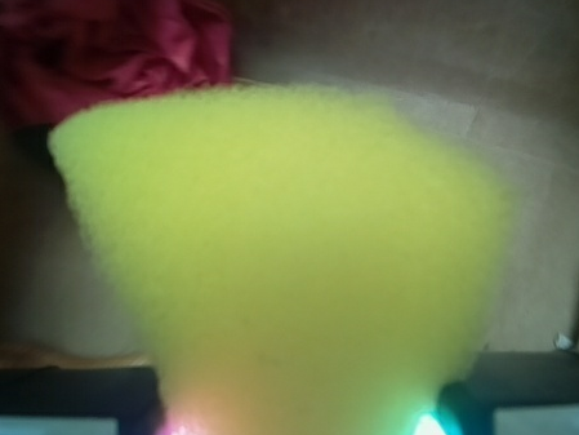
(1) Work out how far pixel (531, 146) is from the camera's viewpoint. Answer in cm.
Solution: 13.8 centimetres
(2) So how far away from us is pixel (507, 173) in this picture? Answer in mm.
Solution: 137 millimetres
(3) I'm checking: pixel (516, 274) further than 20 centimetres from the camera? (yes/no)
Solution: no
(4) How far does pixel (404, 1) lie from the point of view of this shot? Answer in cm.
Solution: 12.2 centimetres
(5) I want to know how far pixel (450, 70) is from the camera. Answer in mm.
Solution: 136 millimetres
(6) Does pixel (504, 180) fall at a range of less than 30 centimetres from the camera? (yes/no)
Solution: yes
